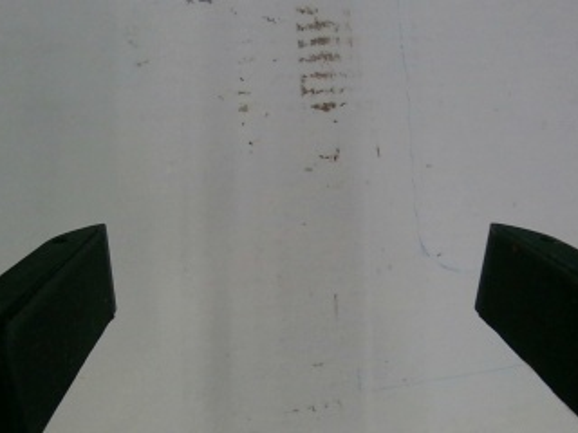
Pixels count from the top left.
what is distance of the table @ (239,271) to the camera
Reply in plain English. Looking through the camera, the table @ (239,271) is about 24.5 cm away.
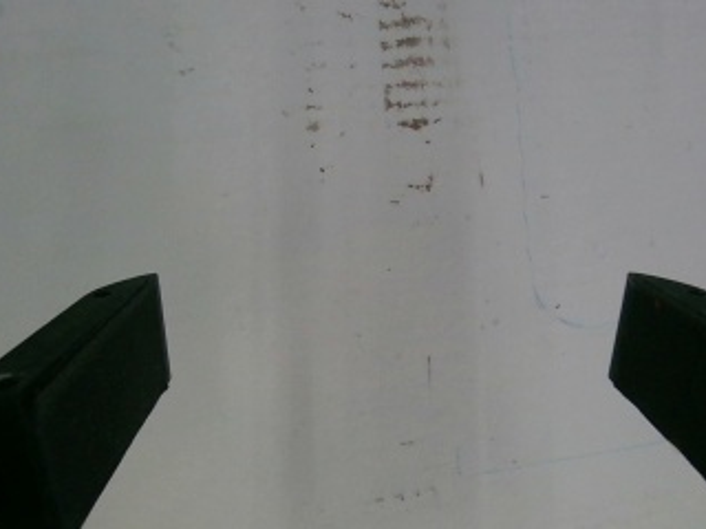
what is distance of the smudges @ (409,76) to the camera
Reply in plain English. Looking through the camera, the smudges @ (409,76) is about 25.8 cm away.
